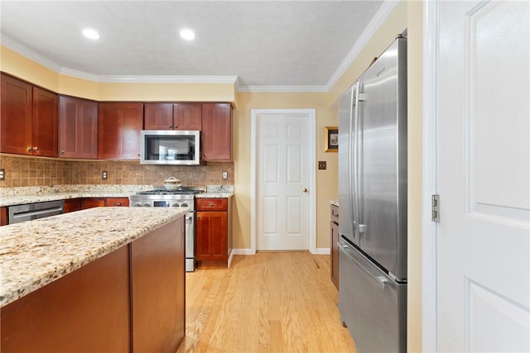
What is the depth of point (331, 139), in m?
3.463
